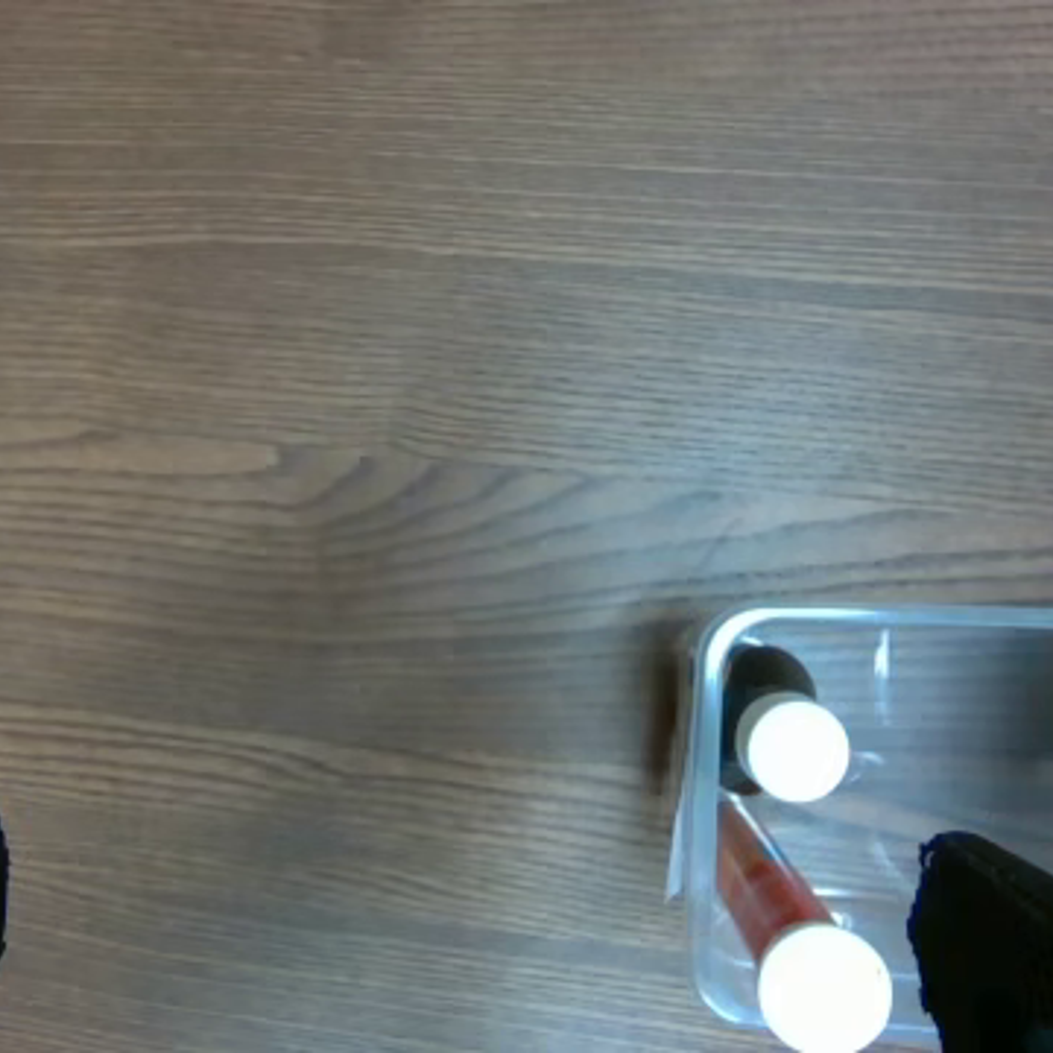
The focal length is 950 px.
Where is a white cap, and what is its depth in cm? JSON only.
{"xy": [826, 993], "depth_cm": 25.0}
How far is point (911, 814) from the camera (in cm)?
38.5
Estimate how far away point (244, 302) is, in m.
0.409
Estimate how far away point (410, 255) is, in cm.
40.6
